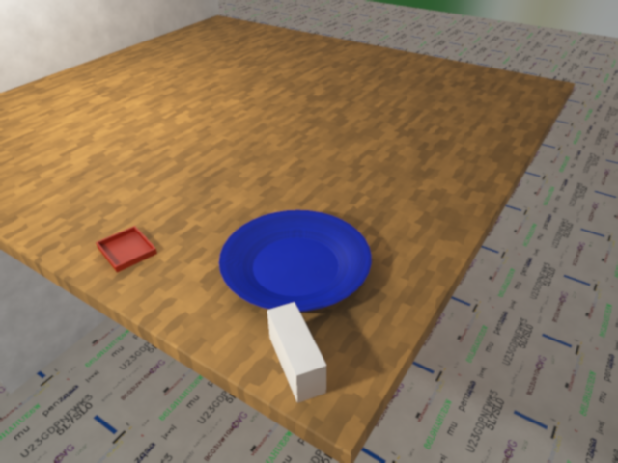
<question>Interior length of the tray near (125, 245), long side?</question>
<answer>~7 cm</answer>
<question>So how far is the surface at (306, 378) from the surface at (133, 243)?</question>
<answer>~37 cm</answer>
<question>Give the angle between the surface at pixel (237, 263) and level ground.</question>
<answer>~27 degrees</answer>
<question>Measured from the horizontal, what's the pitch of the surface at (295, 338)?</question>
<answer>~0 degrees</answer>
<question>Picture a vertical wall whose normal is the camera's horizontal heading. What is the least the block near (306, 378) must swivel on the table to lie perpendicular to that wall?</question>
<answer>~21 degrees</answer>
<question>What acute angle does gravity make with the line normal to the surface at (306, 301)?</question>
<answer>~25 degrees</answer>
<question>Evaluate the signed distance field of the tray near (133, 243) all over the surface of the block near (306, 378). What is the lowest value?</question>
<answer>~23 cm</answer>
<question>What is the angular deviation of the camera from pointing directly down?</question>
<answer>~51 degrees</answer>
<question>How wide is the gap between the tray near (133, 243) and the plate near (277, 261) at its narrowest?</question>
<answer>~10 cm</answer>
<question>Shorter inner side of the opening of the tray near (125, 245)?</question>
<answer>~6 cm</answer>
